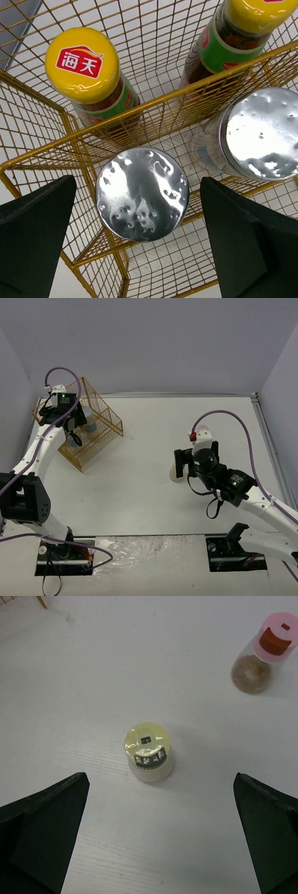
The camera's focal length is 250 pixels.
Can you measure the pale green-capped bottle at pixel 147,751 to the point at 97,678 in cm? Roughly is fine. 19 cm
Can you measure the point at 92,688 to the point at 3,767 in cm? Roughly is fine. 17 cm
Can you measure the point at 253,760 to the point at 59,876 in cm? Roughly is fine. 30 cm
